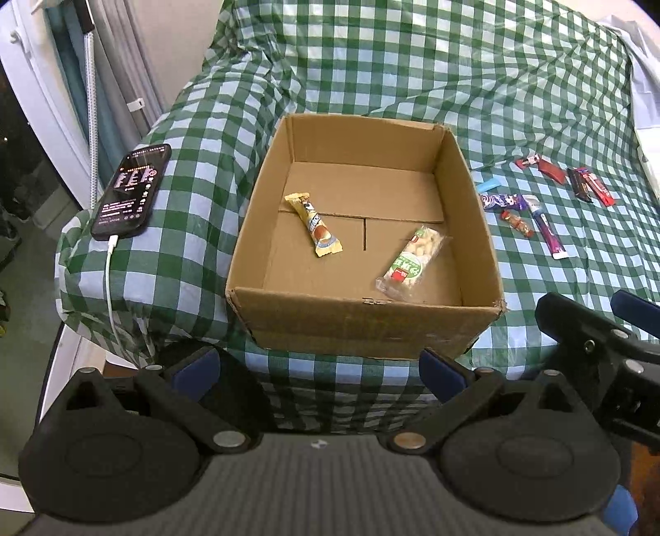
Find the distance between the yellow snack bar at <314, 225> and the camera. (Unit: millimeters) Somewhere near 415 mm.
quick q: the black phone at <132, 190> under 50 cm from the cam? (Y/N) Y.
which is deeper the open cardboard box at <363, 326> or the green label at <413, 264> The green label is the farther one.
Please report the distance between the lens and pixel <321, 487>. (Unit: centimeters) I'd say 4.5 cm.
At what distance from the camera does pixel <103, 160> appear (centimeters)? Estimated at 67.4 cm.
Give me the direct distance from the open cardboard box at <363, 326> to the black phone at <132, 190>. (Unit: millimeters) About 303 mm, straight-line.
